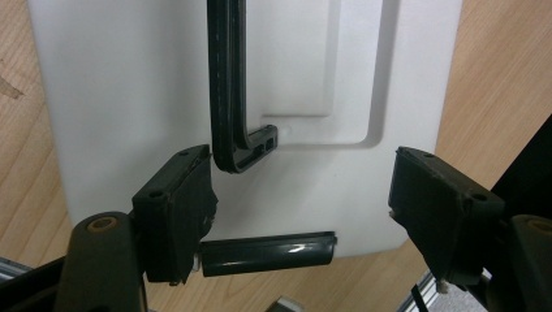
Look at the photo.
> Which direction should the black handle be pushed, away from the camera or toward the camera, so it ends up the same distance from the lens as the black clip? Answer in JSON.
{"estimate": "away from the camera"}
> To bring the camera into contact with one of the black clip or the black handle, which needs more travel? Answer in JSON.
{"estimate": "the black clip"}
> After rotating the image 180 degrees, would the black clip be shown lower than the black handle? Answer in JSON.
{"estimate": "no"}
